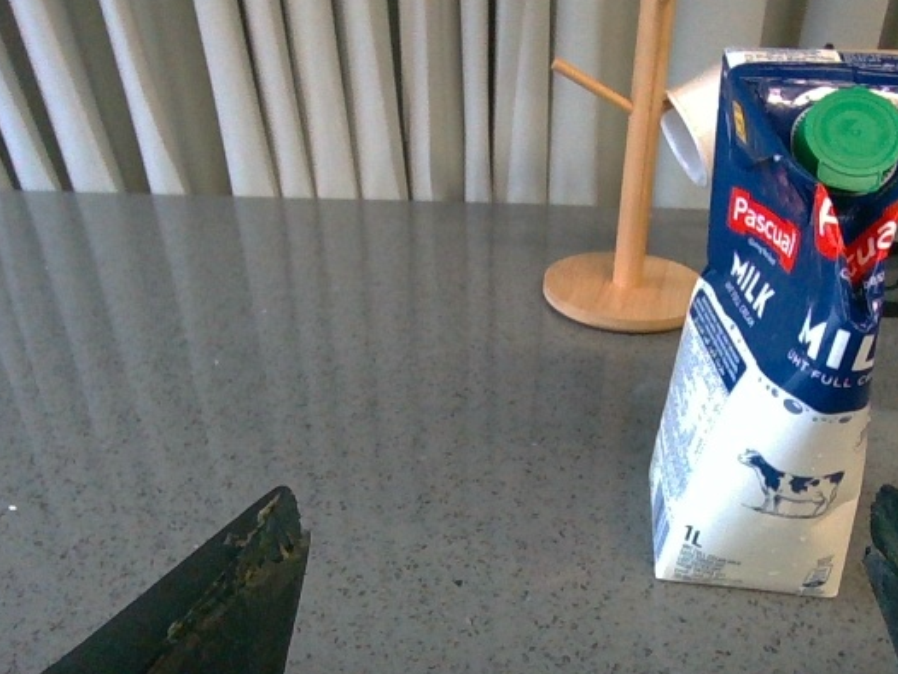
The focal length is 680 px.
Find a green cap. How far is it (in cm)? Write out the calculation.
Position in the image: (851, 133)
Endpoints: (807, 110), (894, 167)
Span in pixels = √((894 - 807)² + (167 - 110)²) = 104 px
Physical span ≈ 3.0 cm
Depth = focal length × physical span / span in pixels = 680 × 3.0 / 104 = 19.6 cm
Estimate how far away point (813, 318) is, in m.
0.197
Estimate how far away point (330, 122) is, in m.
0.686
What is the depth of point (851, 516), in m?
0.250
